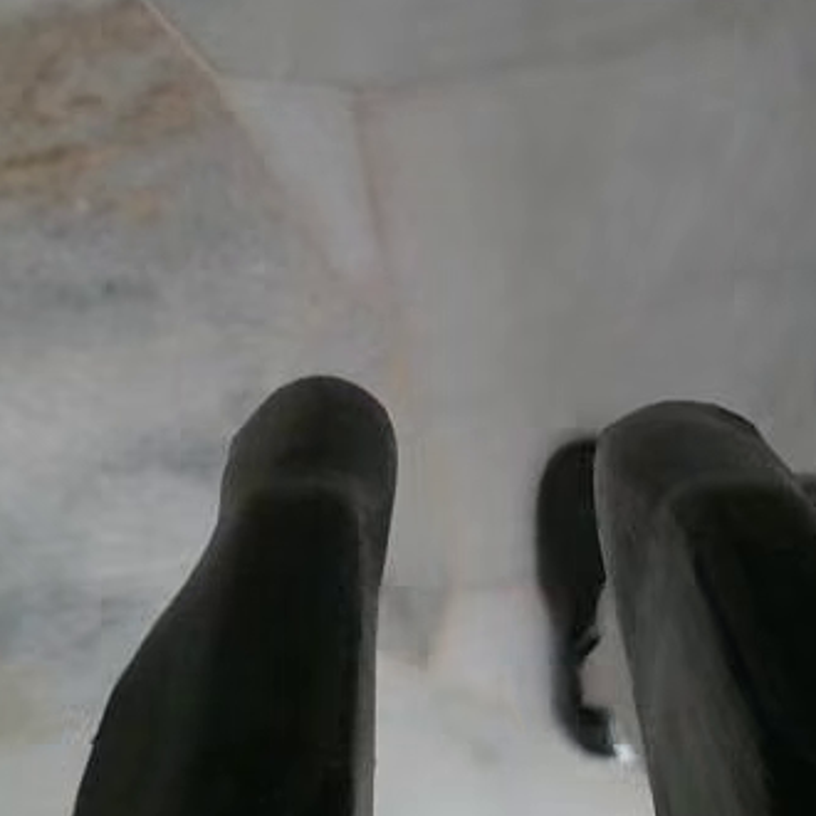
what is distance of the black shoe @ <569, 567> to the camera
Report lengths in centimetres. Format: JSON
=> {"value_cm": 62.0}
